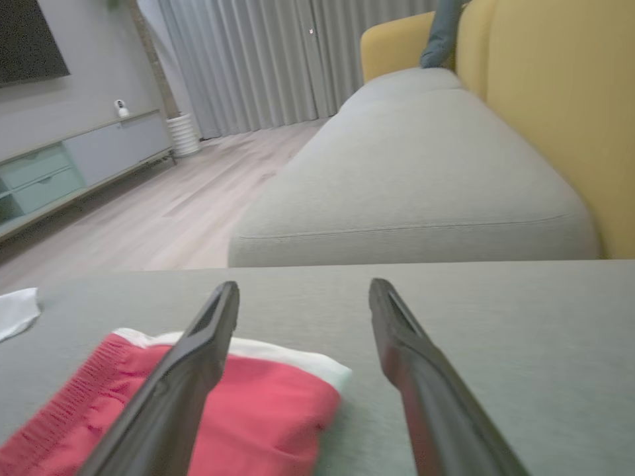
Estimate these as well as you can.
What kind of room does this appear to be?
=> It appears to be a living room with a sofa, a low cabinet and long curtains.
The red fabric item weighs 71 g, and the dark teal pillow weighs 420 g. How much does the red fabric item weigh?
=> 71 g
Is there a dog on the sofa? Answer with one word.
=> No
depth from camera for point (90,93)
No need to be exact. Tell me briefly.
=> Somewhere near 9 ft.
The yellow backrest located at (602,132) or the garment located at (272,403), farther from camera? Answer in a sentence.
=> The yellow backrest lies farther out.
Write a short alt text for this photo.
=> A gripper reaches toward a folded red and white piece of fabric, with a sofa in the background.
